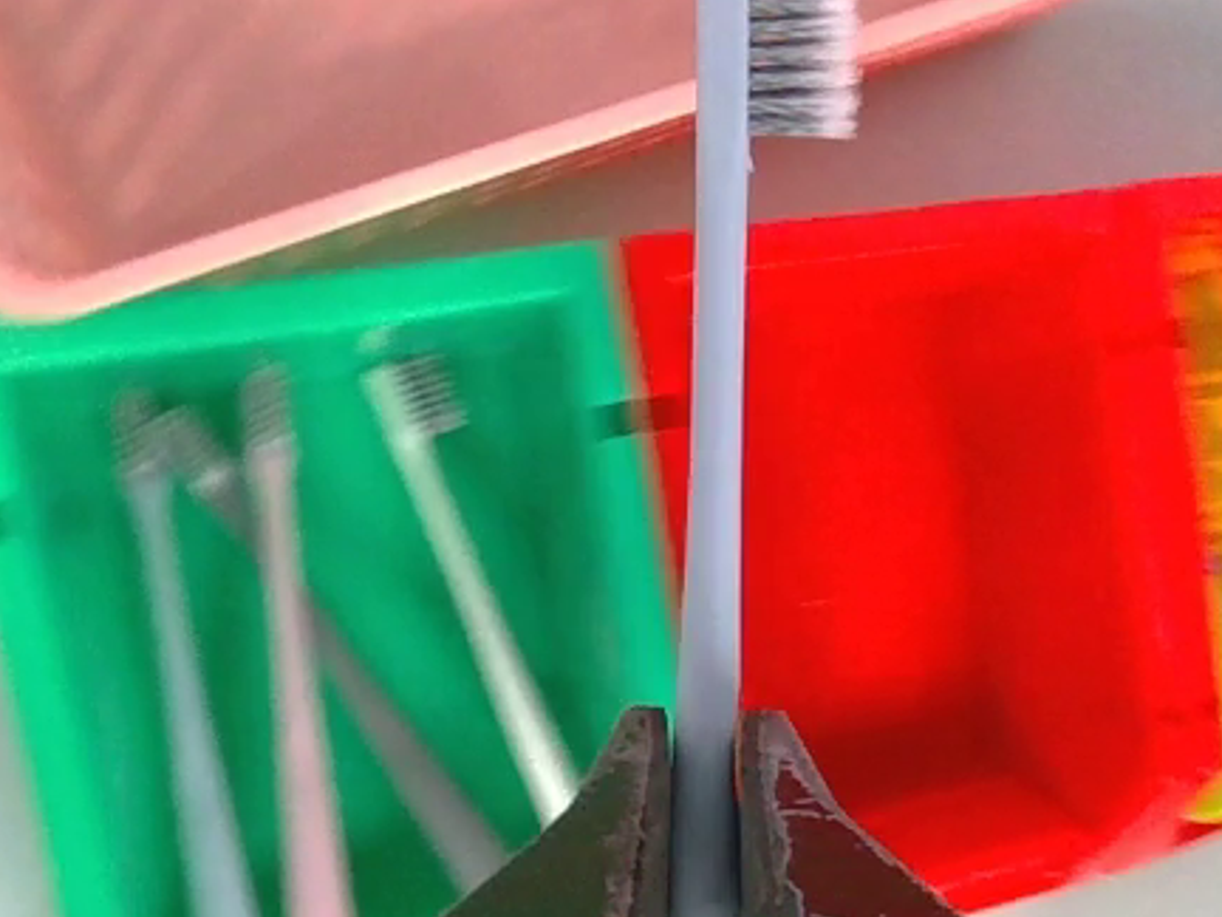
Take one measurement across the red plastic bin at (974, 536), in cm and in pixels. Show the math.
True size ≈ 17.2 cm
Opposite edges: (931, 207), (1003, 900)
Apparent size = √((1003 - 931)² + (900 - 207)²) = 697 px
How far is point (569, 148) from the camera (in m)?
0.229
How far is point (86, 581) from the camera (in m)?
0.236
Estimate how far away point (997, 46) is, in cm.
35.0
